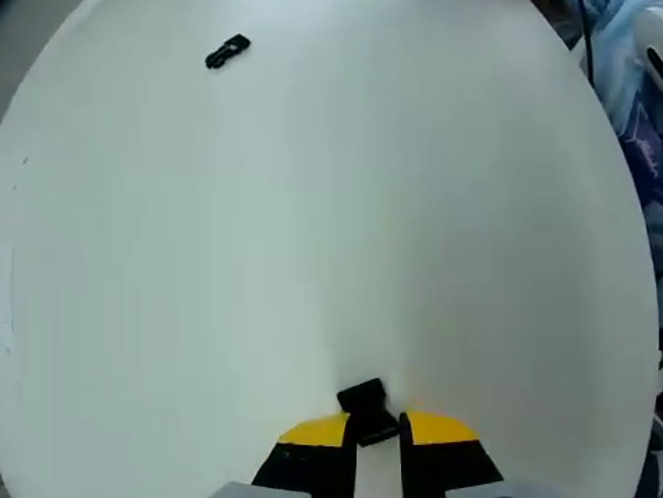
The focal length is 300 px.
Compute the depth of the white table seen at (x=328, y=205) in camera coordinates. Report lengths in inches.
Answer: Maybe 5.7 inches.
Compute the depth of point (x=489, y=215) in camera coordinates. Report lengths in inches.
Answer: Maybe 5.3 inches.
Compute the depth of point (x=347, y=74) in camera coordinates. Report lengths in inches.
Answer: Maybe 6.3 inches.
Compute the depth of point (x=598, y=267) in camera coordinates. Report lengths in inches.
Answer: Maybe 4.7 inches.
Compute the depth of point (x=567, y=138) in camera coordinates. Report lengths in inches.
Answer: Maybe 5.4 inches.
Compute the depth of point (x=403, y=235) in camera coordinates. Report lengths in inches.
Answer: Maybe 5.4 inches.
